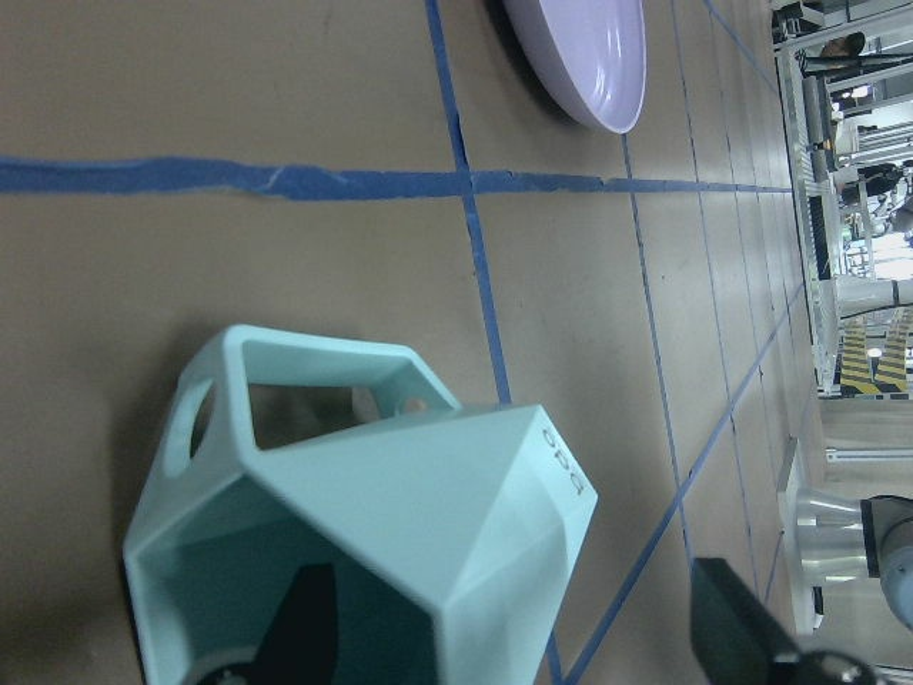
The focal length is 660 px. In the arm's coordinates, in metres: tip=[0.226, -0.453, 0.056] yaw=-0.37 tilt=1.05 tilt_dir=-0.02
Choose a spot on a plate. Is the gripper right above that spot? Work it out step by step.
Plate: at (585, 46)
Spot straight below the gripper: (511, 582)
Error right in the image ≈ 0.203 m
Error up in the image ≈ 0.284 m
Image right, in the arm's axes = (cos(yaw), sin(yaw)) = (cos(-0.37), sin(-0.37)) = (0.932, -0.362)
Image up, in the arm's axes = (-sin(yaw), cos(yaw)) = (0.362, 0.932)
Move = error right × image right + error up × image up = 0.203 × (0.932, -0.362) + 0.284 × (0.362, 0.932) = (0.292, 0.191) m
Goal = tip + move = (0.226, -0.453) + (0.292, 0.191) = (0.518, -0.262) m
Length of the move = √(0.292² + 0.191²) = 0.349 m
Lined up (within 0.02 m)? 0.349 ≥ 0.02, so no
